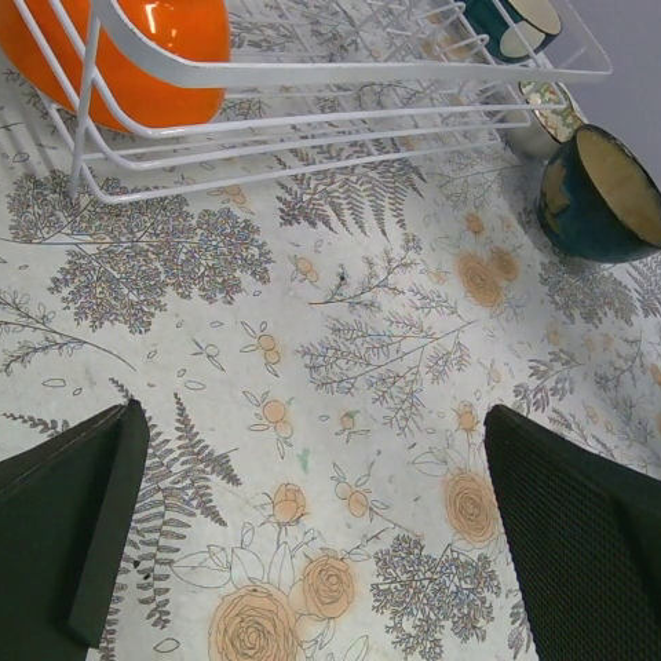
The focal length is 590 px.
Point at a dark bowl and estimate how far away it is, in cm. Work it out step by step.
Location: (602, 210)
Endpoints: (551, 157), (649, 255)
Size in the image = sqrt((649 - 551)**2 + (255 - 157)**2) = 139 px
Real size ~ 11.0 cm
Depth = focal length * real size / size in the image = 590 * 11.0 / 139 = 46.7 cm
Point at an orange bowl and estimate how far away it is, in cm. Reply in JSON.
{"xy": [205, 35], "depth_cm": 28.0}
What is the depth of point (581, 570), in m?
0.094
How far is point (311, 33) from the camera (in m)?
0.454
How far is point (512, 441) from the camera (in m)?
0.126
